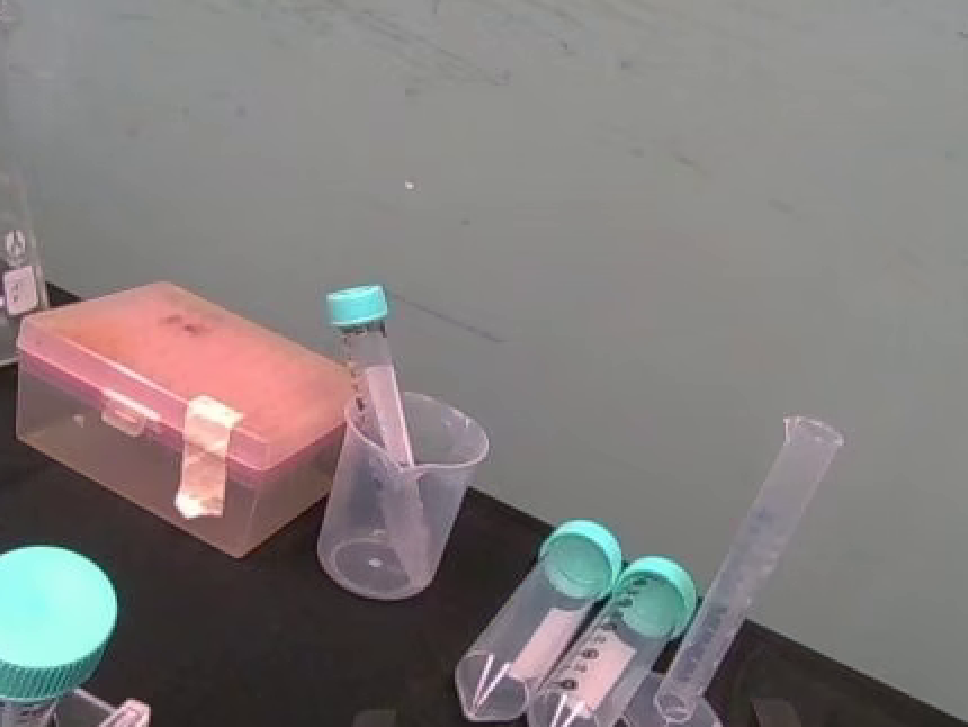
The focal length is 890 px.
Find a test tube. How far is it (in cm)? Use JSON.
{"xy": [536, 624], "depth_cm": 35.6}
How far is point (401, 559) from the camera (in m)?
0.35
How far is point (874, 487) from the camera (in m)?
0.65
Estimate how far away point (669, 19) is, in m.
0.59
